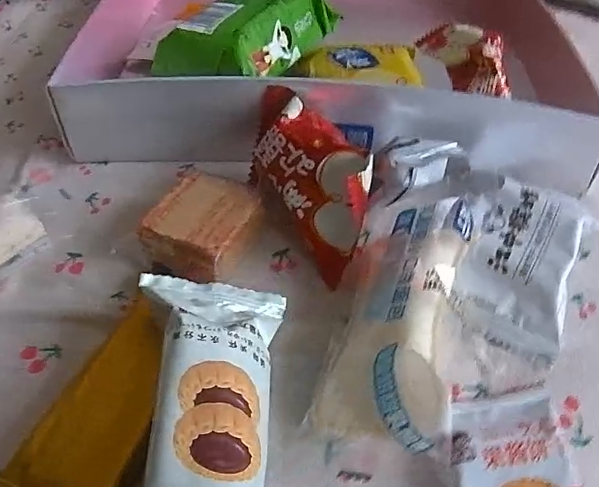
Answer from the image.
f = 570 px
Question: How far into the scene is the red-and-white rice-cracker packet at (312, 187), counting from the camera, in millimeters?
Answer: 210 mm.

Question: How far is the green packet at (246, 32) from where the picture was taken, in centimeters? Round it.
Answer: 26 cm.

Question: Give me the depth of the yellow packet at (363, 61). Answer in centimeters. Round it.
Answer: 28 cm.

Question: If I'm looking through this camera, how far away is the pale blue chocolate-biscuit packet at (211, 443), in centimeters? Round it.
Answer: 12 cm.

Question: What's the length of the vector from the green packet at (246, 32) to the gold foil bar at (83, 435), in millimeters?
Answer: 191 mm.

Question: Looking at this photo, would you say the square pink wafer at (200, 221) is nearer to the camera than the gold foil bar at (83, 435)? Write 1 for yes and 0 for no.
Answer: 0

